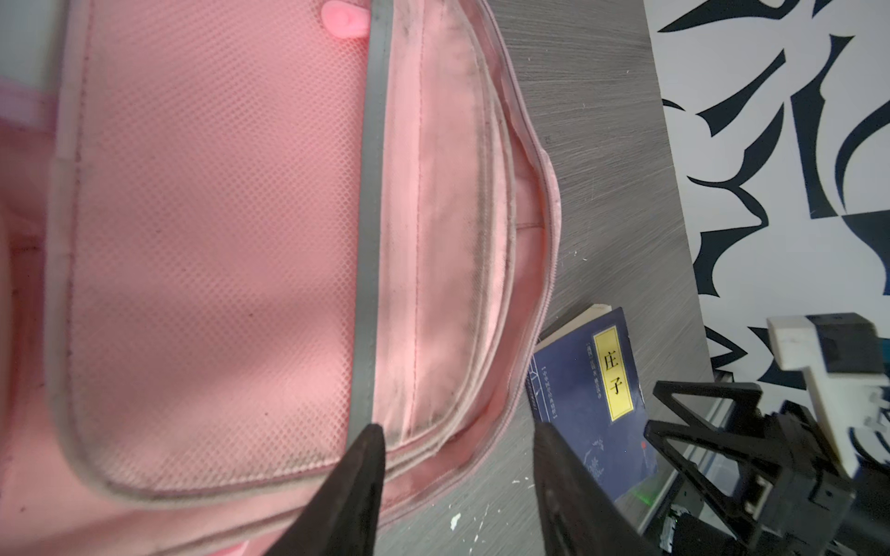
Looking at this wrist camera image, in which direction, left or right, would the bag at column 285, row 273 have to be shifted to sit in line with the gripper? right
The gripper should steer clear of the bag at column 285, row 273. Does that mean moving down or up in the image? down
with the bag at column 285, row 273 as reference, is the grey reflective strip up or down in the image down
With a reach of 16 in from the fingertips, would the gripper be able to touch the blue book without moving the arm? yes
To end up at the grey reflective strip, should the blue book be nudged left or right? left
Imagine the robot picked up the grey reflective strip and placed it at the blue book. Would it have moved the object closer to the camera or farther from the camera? farther
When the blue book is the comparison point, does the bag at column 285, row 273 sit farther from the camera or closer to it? closer
